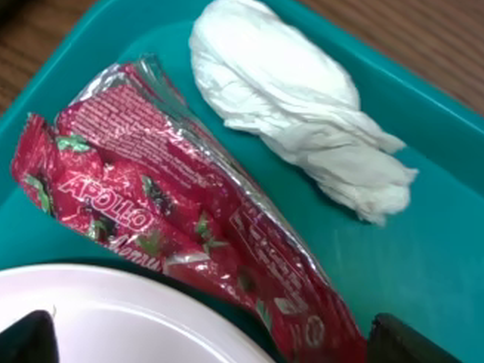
Suppose the image is mirrored across its vertical midline. Is the red wrapper then right or left of centre?
Answer: Right
Suppose the white tissue is dragged straight away from the red wrapper. Which way does it move in the camera's view, left or right?
Answer: Right
Sweeping your gaze up the frame from its lower edge, which would you notice first, the white tissue or the red wrapper?
Answer: The red wrapper
